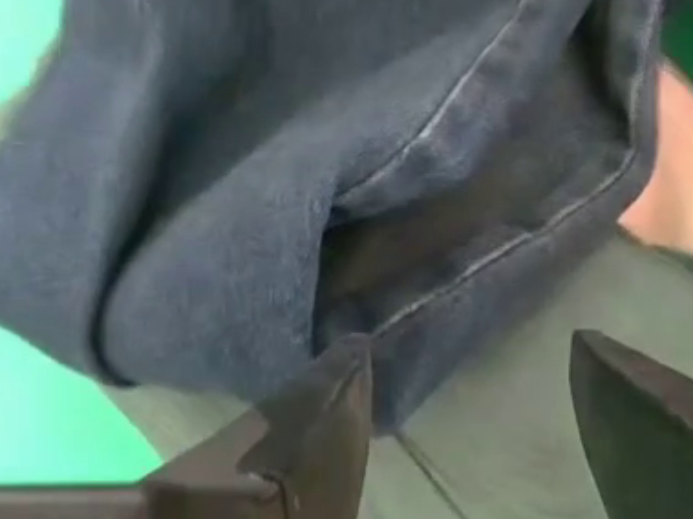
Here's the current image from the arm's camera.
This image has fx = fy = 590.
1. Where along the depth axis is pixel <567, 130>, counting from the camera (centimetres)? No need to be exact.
The camera is separated from pixel <567, 130> by 19 cm.
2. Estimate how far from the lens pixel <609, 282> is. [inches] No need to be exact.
The camera sees pixel <609, 282> at a depth of 8 in.
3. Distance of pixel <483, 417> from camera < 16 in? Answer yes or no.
Yes.
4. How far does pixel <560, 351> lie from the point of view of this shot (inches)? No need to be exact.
In this image, the depth of pixel <560, 351> is roughly 8 in.
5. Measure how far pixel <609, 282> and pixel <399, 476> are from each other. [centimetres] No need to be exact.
Going straight from pixel <609, 282> to pixel <399, 476> covers 11 cm.
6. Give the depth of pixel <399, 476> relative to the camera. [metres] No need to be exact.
From the viewpoint of this photo, pixel <399, 476> is 0.22 m away.
